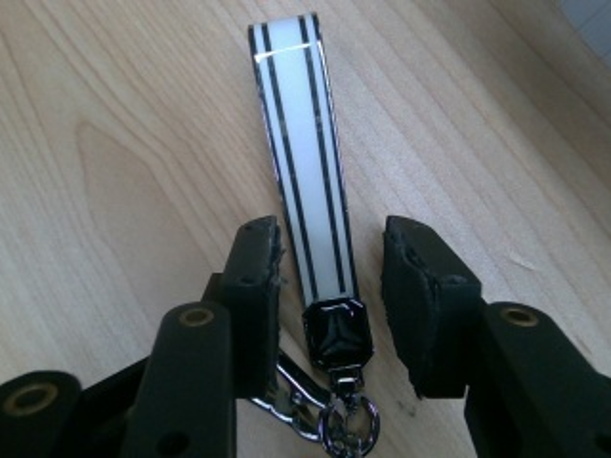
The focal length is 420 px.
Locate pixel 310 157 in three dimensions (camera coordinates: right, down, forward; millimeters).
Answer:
(1, -17, 98)

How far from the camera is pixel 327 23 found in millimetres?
119

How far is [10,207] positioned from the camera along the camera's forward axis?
0.118 m

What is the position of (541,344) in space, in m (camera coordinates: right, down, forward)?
(0.035, 0.017, 0.062)

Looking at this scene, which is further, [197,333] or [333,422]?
[333,422]

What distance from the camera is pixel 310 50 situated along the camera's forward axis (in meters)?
0.096

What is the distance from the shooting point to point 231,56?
120 mm

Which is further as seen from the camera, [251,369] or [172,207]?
[172,207]

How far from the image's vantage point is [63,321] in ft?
0.375

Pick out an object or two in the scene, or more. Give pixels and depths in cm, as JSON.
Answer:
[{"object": "glossy white key strap", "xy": [304, 144], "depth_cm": 9.7}, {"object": "wooden table", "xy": [39, 191], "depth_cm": 11.8}]

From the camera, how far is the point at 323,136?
0.097m

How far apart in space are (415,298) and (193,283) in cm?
6.3

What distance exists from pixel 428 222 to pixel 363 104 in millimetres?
38

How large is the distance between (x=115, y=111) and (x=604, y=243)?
14.0 centimetres

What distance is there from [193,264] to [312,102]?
0.054 meters

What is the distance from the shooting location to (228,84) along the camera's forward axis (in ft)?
0.390

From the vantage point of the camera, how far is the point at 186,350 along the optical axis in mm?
61
